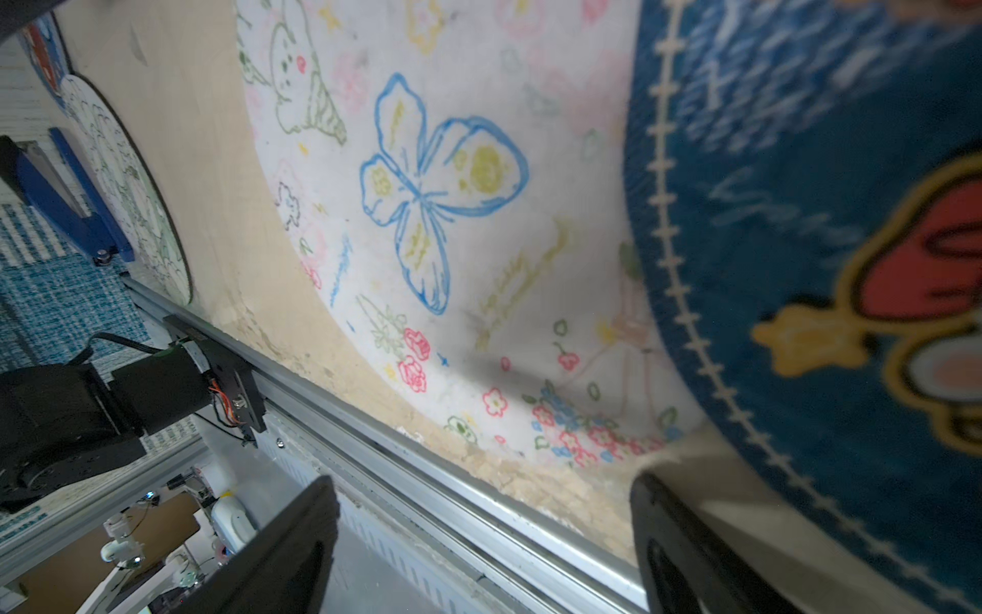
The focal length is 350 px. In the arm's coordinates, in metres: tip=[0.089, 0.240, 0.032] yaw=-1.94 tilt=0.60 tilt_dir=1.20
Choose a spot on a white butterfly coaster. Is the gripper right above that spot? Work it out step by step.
White butterfly coaster: at (451, 213)
Going straight down, the gripper lands at: (531, 438)
Gap right in the picture ≈ -0.030 m
Gap up in the picture ≈ 0.066 m
Picture right, in the arm's axes = (cos(yaw), sin(yaw)) = (cos(-1.94), sin(-1.94)) = (-0.361, -0.933)
Picture up, in the arm's axes = (-sin(yaw), cos(yaw)) = (0.933, -0.361)
Move = gap right * picture right + gap up * picture up = -0.030 * (-0.361, -0.933) + 0.066 * (0.933, -0.361) = (0.072, 0.004) m
New position = tip + move = (0.089, 0.240) + (0.072, 0.004) = (0.161, 0.244) m
Length of the move = sqrt(0.072^2 + 0.004^2) = 0.072 m
Lined up (within 0.02 m)? 0.072 >= 0.02, so no
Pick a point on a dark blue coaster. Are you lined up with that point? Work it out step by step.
Dark blue coaster: at (797, 213)
Going straight down, the gripper lands at: (531, 438)
Gap right in the picture ≈ 0.044 m
Gap up in the picture ≈ 0.075 m
Picture right, in the arm's axes = (cos(yaw), sin(yaw)) = (cos(-1.94), sin(-1.94)) = (-0.361, -0.933)
Picture up, in the arm's axes = (-sin(yaw), cos(yaw)) = (0.933, -0.361)
Move = gap right * picture right + gap up * picture up = 0.044 * (-0.361, -0.933) + 0.075 * (0.933, -0.361) = (0.054, -0.068) m
New position = tip + move = (0.089, 0.240) + (0.054, -0.068) = (0.143, 0.172) m
Length of the move = sqrt(0.054^2 + (-0.068)^2) = 0.087 m
Lined up (within 0.02 m)? 0.087 >= 0.02, so no
